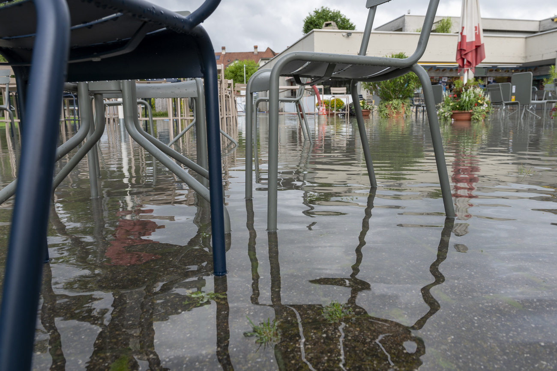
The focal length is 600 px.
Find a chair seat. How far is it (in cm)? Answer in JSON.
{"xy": [337, 72], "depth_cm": 141.3}
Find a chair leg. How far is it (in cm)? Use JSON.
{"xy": [214, 155], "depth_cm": 119.9}
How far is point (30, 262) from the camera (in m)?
1.006
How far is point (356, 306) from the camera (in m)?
1.171
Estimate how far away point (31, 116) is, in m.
1.008
